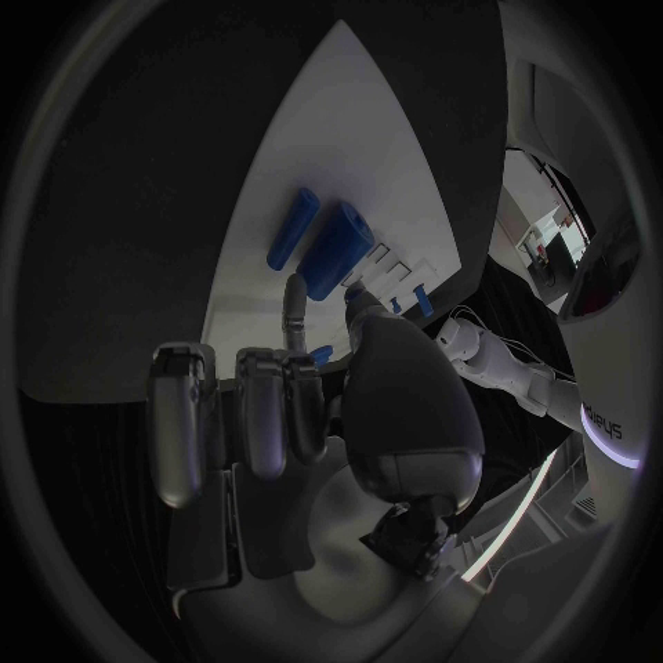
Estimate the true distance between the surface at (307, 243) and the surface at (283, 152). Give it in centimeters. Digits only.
6.5
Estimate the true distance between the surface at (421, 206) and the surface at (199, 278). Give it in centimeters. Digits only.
20.1
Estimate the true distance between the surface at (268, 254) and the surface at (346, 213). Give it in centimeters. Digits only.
5.8
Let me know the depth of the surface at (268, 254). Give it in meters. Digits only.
0.125
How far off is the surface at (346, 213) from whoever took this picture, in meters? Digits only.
0.109
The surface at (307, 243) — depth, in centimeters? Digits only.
14.0
